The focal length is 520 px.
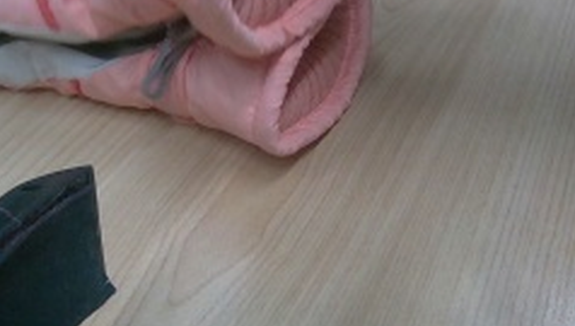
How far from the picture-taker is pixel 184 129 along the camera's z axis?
0.680 feet

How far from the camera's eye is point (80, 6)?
186 millimetres

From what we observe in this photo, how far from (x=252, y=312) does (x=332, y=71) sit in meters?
0.096

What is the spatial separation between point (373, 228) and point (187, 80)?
8.3 cm

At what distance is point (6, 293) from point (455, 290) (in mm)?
116

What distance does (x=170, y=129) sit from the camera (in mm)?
208

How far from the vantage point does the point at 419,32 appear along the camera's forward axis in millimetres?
239

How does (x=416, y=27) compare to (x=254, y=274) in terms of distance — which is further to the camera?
(x=416, y=27)

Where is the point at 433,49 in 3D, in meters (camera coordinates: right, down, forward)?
(0.064, -0.050, 0.229)

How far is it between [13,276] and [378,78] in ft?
0.573

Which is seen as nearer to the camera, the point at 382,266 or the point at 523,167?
the point at 382,266

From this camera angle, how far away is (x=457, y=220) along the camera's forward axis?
163 mm

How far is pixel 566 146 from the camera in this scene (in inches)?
7.09

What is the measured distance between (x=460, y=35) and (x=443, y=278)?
0.425 feet

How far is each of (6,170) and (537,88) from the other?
0.208m

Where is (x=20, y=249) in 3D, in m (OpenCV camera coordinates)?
(-0.035, 0.012, 0.069)

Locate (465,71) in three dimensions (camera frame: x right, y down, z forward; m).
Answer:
(0.073, -0.038, 0.216)

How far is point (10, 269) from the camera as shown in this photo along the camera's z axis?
6.7cm

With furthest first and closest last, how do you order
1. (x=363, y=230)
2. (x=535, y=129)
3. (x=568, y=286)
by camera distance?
(x=535, y=129)
(x=363, y=230)
(x=568, y=286)

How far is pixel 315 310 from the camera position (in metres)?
0.146

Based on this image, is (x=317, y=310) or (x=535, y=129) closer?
(x=317, y=310)

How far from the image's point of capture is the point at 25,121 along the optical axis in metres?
0.221

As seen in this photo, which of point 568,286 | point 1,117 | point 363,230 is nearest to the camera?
point 568,286
